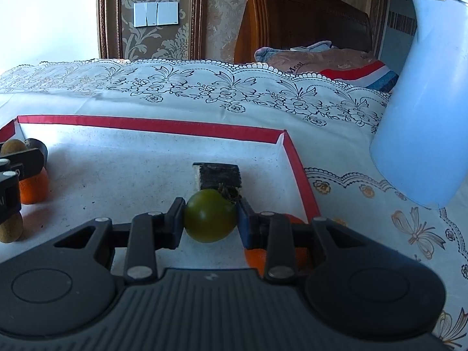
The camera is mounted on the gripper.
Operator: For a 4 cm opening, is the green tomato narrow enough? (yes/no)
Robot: Yes
